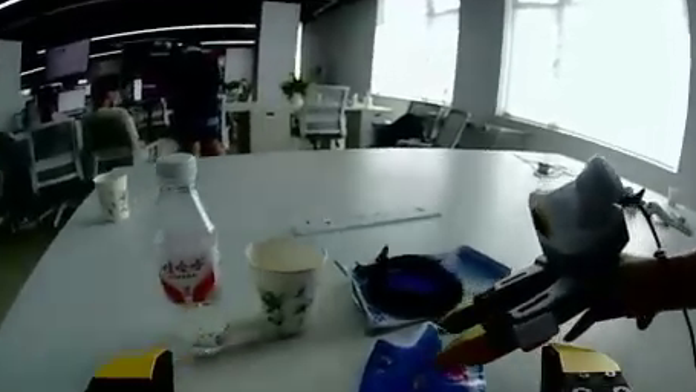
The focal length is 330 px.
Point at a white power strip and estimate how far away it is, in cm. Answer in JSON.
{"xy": [309, 227], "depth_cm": 53.0}
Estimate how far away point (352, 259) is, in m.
0.445
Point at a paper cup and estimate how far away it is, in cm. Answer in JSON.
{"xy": [286, 297], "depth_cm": 27.5}
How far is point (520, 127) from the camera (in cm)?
240.8
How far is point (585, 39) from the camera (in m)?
1.723
